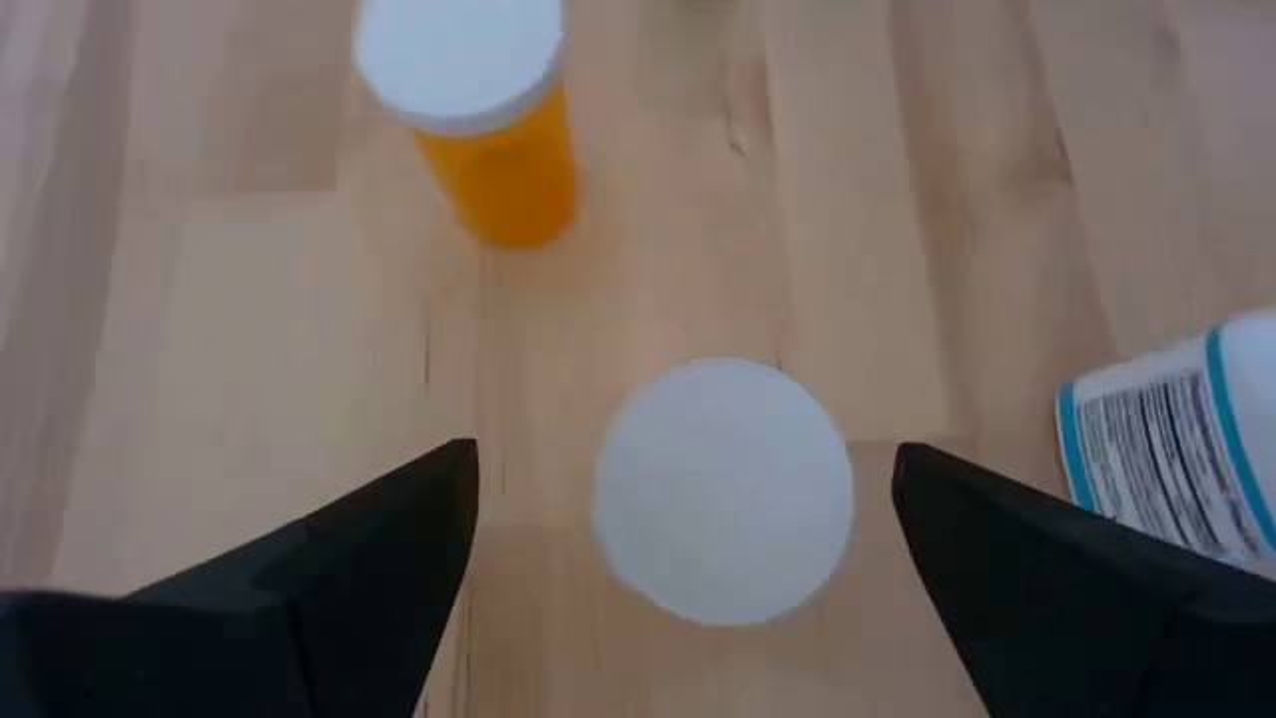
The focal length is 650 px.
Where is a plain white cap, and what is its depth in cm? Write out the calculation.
Pixel: (722, 489)
Endpoints: (723, 359), (723, 625)
Apparent size = 625 - 359 = 266 px
Actual size ≈ 4.4 cm
Depth = focal length · actual size / apparent size = 650 · 4.4 / 266 = 10.8 cm
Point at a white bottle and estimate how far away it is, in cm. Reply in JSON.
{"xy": [1187, 449], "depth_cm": 13.5}
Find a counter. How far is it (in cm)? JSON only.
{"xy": [242, 340], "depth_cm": 18.6}
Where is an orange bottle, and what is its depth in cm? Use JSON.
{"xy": [489, 124], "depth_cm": 13.4}
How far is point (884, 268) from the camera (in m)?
0.191
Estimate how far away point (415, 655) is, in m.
0.081
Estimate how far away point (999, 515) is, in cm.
8.2
